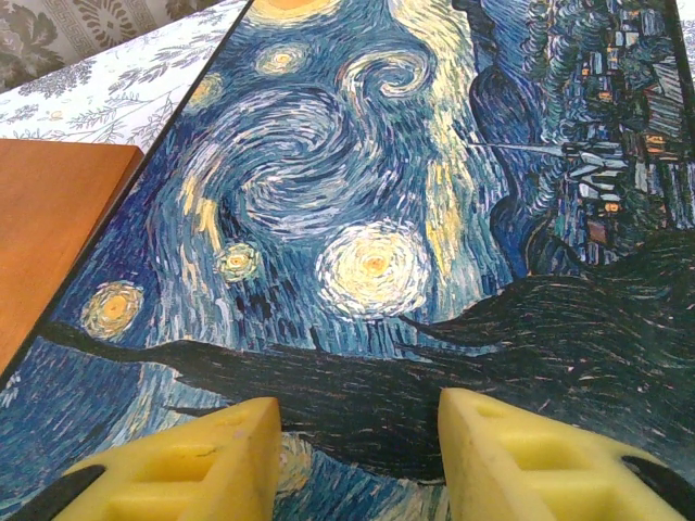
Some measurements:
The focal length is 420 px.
Input: Is the orange board at [49, 232] more than 50 cm from where the picture was taken? Write 1 for yes and 0 for no.
Output: 0
Input: Does the surface at [443, 116] appear deeper in the image than the surface at [506, 445]? Write 1 for yes and 0 for no.
Output: 1
Input: Is the surface at [487, 456] nearer to the point the photo was taken from than the surface at [226, 296]? Write 1 for yes and 0 for no.
Output: 1
Input: So how far away from us is the surface at [591, 443] in this picture? Tell me briefly.
Output: About 6.7 cm.
Input: What's the camera depth reading for the surface at [481, 121]? Tell me briefly.
Output: Approximately 14.0 cm.
